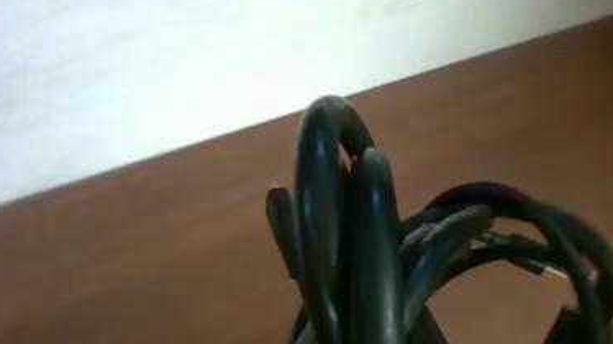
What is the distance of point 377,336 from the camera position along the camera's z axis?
0.066 m

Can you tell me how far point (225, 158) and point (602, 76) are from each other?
0.559 meters

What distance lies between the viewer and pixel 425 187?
597 millimetres

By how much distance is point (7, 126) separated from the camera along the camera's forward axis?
544 millimetres

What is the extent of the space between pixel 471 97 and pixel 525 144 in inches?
4.22

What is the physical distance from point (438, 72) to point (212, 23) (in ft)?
1.126

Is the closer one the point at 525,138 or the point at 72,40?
the point at 72,40

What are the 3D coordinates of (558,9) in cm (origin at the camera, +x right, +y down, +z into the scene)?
(39.6, -25.7, 78.0)

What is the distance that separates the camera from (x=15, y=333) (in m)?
0.499

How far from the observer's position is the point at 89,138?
0.589m

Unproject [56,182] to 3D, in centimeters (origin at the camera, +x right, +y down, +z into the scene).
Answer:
(-26.2, 1.0, 61.0)

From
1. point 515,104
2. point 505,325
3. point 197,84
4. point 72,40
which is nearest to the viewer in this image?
point 505,325

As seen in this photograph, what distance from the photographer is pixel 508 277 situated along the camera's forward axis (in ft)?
1.682

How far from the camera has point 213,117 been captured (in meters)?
0.641

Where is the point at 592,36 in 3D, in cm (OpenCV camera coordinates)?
(47.3, -22.4, 81.2)

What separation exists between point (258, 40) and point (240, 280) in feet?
0.844

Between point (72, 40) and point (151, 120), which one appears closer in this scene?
point (72, 40)

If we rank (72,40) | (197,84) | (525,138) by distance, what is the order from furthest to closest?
(525,138) → (197,84) → (72,40)

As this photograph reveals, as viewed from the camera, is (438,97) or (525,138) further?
(438,97)

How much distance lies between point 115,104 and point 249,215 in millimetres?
178

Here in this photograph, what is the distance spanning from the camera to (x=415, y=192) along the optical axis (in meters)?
0.594

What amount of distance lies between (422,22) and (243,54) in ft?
0.796

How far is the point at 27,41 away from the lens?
49.7 cm
